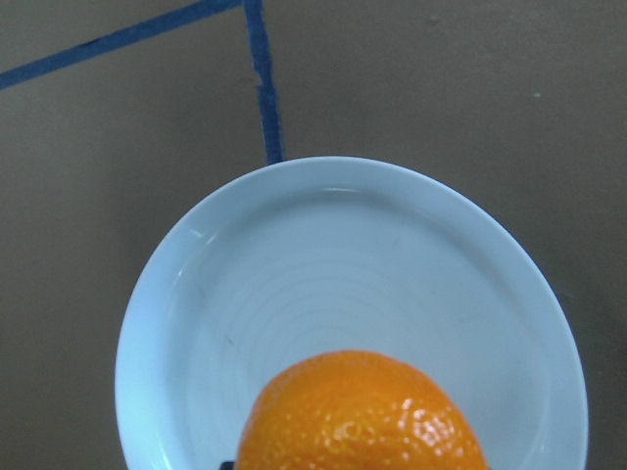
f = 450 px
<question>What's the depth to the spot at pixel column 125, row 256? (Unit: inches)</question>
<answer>9.2 in</answer>
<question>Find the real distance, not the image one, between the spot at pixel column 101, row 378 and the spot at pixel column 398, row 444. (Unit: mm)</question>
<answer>174 mm</answer>
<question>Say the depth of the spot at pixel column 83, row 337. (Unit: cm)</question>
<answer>23.8 cm</answer>
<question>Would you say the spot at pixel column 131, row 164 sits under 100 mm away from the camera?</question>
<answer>nope</answer>
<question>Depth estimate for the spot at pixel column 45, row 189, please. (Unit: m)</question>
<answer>0.251 m</answer>
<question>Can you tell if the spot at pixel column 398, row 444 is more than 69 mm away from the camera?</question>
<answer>yep</answer>
